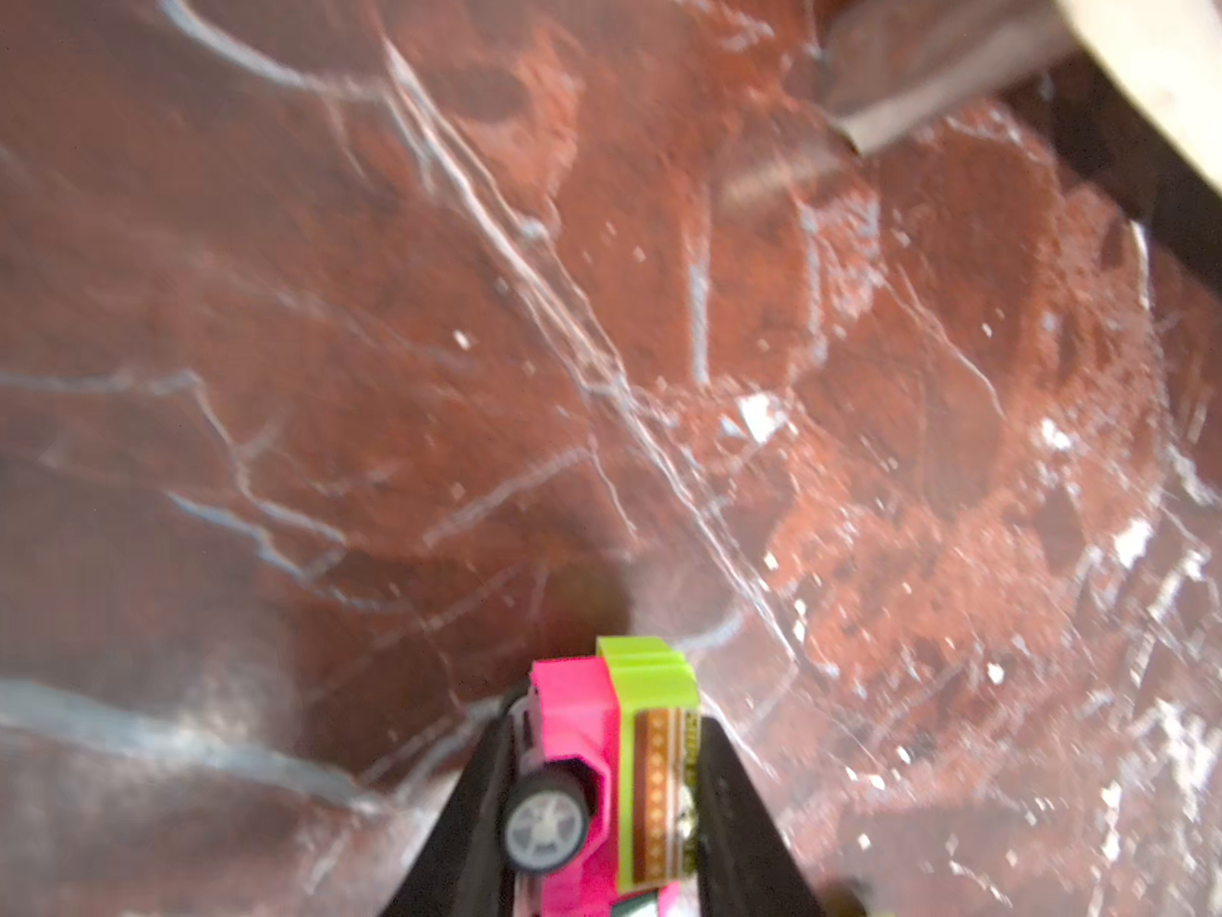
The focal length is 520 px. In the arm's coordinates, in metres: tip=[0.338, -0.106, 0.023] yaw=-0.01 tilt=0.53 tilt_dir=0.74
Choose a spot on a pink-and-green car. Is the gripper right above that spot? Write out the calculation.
Pink-and-green car: pixel (606, 720)
Where the gripper would land: (611, 754)
Offset right in the image: about -0.005 m
Offset up in the image: about 0.013 m
Image right, in the arm's axes = (cos(yaw), sin(yaw)) = (cos(-0.01), sin(-0.01)) = (1.000, -0.010)
Image up, in the arm's axes = (-sin(yaw), cos(yaw)) = (0.010, 1.000)
Move = offset right * image right + offset up * image up = -0.005 * (1.000, -0.010) + 0.013 * (0.010, 1.000) = (-0.005, 0.013) m
Goal = tip + move = (0.338, -0.106) + (-0.005, 0.013) = (0.333, -0.093) m
Distance to move = sqrt((-0.005)^2 + 0.013^2) = 0.014 m
Lined up (within 0.02 m)? 0.014 < 0.02, so yes
